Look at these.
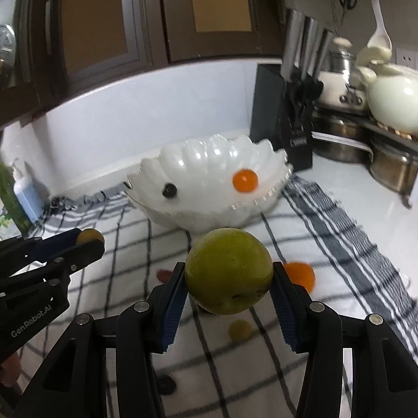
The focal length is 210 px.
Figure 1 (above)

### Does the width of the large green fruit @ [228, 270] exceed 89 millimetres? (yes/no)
no

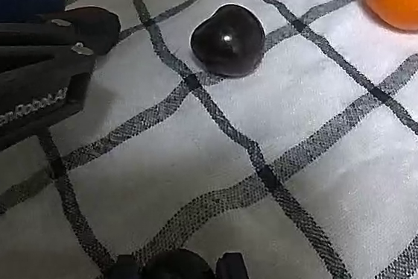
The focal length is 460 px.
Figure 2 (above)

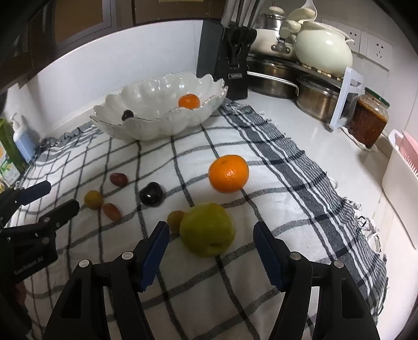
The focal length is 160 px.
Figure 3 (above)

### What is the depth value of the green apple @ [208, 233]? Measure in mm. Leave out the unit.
117

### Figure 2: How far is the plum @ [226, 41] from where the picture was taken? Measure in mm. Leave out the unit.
168

